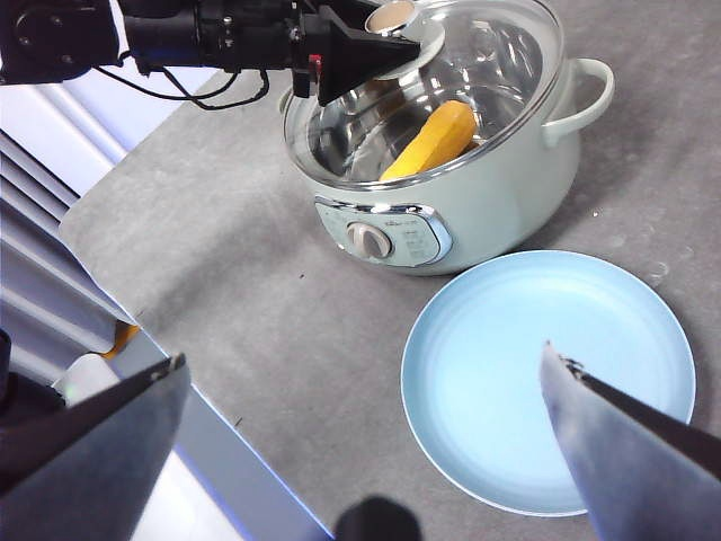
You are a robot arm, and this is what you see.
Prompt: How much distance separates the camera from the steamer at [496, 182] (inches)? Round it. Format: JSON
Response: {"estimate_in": 15}

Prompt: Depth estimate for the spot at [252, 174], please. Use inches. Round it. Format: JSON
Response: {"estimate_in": 27}

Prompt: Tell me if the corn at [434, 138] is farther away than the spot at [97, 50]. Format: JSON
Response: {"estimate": true}

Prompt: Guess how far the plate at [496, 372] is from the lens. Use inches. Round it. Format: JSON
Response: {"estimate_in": 16}

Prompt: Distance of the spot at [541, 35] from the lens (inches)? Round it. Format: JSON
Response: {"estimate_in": 16}

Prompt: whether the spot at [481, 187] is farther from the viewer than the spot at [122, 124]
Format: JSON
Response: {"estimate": false}

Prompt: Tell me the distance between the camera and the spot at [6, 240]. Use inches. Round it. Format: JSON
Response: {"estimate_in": 52}

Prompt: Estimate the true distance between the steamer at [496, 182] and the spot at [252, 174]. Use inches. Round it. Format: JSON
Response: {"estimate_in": 16}

